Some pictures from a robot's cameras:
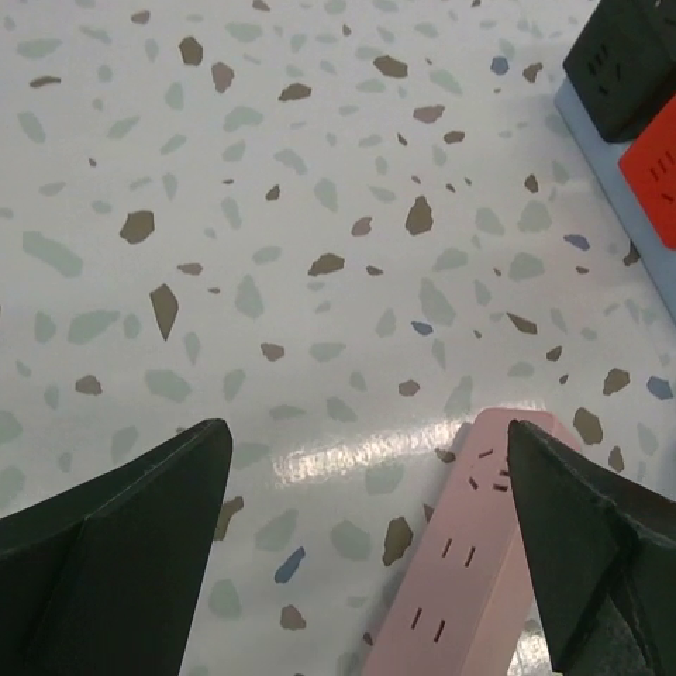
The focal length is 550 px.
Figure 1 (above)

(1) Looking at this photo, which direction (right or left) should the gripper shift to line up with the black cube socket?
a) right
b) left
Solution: a)
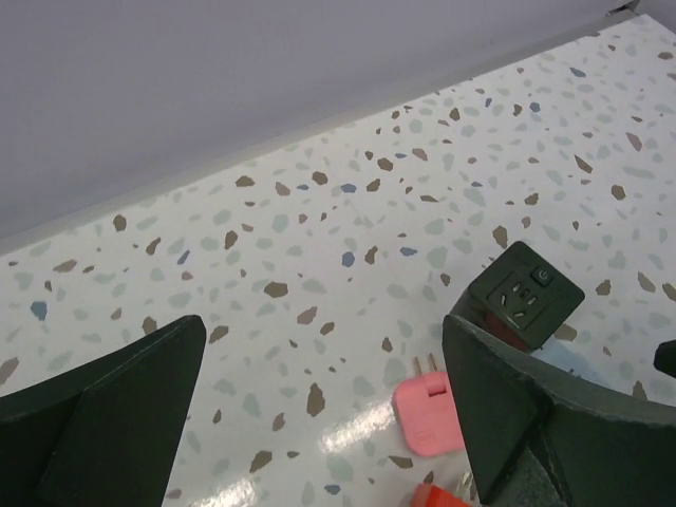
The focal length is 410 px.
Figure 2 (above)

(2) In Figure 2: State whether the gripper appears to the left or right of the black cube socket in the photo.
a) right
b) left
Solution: b)
